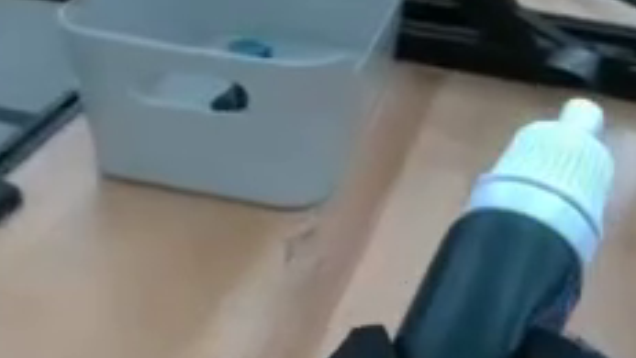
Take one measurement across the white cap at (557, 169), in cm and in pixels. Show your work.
Actual size: about 1.5 cm
Endpoints: (508, 147), (608, 192)
Size in the image = sqrt((608 - 508)^2 + (192 - 147)^2) = 110 px
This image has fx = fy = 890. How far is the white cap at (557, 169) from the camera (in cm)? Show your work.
Distance from the camera = focal length * actual size / size in the image = 890 * 1.5 / 110 = 12.1 cm
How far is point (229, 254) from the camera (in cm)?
40.0
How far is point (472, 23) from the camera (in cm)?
56.4
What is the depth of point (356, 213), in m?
0.432
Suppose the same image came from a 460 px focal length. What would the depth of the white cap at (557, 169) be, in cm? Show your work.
Distance from the camera = focal length * actual size / size in the image = 460 * 1.5 / 110 = 6.3 cm
